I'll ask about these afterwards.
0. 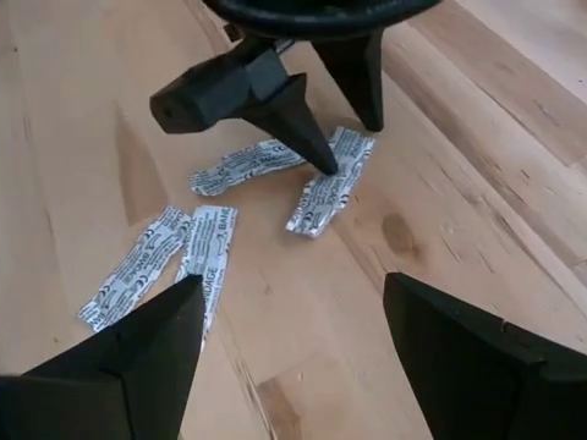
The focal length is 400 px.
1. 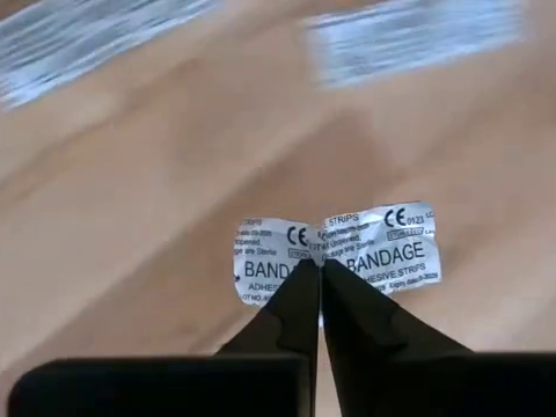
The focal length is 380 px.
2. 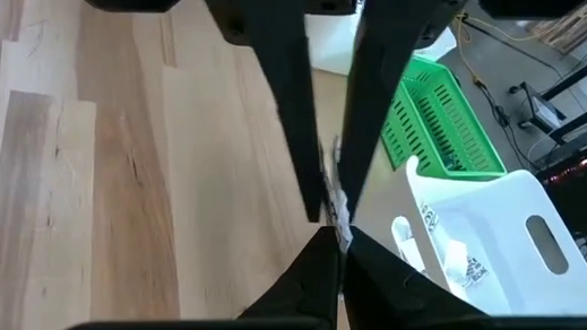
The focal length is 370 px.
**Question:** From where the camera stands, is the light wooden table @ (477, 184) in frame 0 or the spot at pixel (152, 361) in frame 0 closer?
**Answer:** The spot at pixel (152, 361) in frame 0

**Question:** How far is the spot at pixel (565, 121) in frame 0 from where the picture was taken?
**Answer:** 10.4 inches

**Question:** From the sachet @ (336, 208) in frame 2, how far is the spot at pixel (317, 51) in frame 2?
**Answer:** 11.9 inches

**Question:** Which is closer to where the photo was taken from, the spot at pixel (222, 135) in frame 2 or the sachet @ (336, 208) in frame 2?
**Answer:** The sachet @ (336, 208) in frame 2

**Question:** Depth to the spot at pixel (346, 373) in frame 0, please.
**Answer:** 8.1 inches

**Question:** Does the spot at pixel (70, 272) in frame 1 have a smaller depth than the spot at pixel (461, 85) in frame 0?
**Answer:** Yes

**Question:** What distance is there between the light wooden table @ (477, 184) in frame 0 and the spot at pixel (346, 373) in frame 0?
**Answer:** 5.4 inches

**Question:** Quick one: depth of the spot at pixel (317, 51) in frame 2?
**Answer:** 14.7 inches

